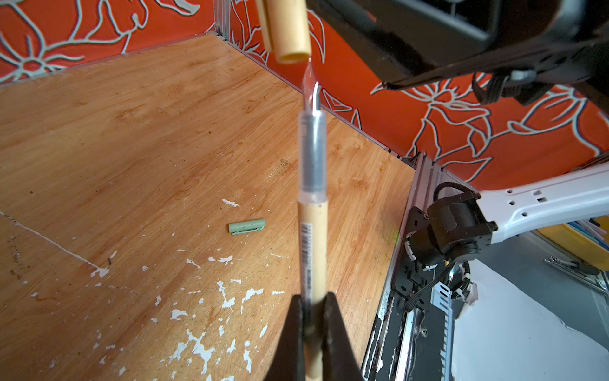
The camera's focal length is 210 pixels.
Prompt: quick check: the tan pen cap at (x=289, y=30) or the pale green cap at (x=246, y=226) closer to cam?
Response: The tan pen cap

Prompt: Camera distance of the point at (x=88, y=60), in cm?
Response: ~46.1 cm

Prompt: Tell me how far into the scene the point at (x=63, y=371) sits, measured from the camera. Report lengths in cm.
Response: ~21.6 cm

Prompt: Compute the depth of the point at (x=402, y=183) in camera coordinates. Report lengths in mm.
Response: ~529 mm

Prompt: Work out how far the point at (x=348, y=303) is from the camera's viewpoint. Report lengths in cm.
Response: ~33.5 cm

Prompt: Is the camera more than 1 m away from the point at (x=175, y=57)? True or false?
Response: False

